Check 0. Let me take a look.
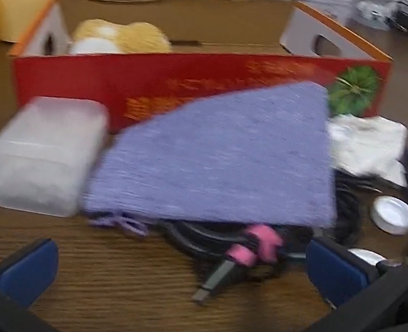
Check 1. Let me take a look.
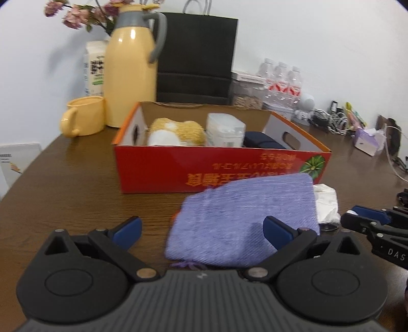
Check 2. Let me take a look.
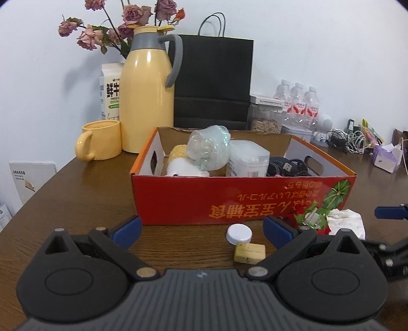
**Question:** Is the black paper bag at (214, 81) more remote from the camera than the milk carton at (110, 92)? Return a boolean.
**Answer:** True

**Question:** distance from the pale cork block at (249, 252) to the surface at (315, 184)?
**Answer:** I get 12.8cm.

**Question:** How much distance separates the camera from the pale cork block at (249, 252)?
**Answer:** Close to 18.1cm.

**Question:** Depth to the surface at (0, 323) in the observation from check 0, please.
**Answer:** Maybe 6.7cm.

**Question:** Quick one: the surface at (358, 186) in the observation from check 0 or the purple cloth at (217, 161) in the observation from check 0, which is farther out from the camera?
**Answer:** I'd go with the surface at (358, 186) in the observation from check 0.

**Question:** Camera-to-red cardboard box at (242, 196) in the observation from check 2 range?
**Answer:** 21.6cm from the camera.

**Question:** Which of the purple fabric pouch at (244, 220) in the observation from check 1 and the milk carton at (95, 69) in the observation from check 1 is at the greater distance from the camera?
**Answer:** The milk carton is further away.

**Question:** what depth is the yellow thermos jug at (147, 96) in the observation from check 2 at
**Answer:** It's 39.1cm away.

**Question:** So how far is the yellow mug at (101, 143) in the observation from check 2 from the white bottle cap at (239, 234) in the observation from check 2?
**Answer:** It's about 34.8cm.

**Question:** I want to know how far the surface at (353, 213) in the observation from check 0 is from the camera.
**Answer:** About 24.1cm from the camera.

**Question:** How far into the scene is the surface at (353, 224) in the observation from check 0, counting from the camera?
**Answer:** 23.6cm or so.

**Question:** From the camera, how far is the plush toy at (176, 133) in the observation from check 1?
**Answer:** That's 31.0cm.

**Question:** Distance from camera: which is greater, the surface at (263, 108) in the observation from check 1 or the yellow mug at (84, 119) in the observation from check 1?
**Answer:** Looks like the surface at (263, 108) in the observation from check 1.

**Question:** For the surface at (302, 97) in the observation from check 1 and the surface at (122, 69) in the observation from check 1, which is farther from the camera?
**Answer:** Farther: the surface at (302, 97) in the observation from check 1

